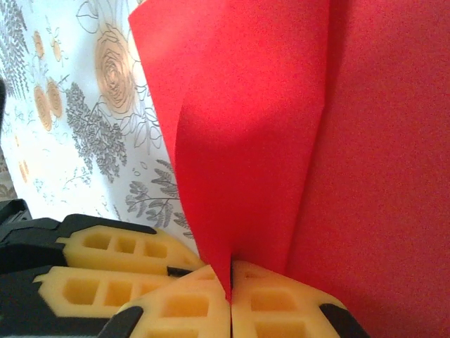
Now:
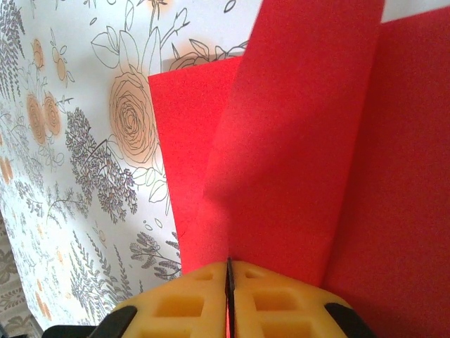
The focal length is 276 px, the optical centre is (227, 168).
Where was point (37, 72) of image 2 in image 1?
[39, 62]
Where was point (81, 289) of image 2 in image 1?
hidden
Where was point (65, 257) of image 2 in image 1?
hidden
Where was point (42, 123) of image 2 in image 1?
[48, 110]
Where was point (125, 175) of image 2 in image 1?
[114, 131]
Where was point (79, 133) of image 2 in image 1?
[77, 106]
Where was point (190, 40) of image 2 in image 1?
out of view
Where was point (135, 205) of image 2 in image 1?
[125, 156]
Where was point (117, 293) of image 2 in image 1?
hidden
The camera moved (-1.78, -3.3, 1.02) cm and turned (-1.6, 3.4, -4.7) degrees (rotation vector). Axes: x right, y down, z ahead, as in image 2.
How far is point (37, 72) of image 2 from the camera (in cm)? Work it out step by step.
Match in image 1: (39, 62)
Lens distortion: small
With the camera's turn undone = (39, 62) rotated by (1.6, -3.4, 4.7) degrees = (22, 32)
Shift in y = 32 − 72 = -40 px
Pixels from centre = 32 − 168 = -136 px
Depth = (focal length × move down − pixels from centre × move ahead) / shift = (276 × (-3.3) − (-136) × 1.02) / (-40) = (-910.8 − (-138.72)) / (-40) = -772.08 / (-40) = 19.3 cm
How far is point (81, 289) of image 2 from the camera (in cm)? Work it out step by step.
Match in image 1: hidden, so can't triangulate
Depth by eye ≈ 23.4 cm
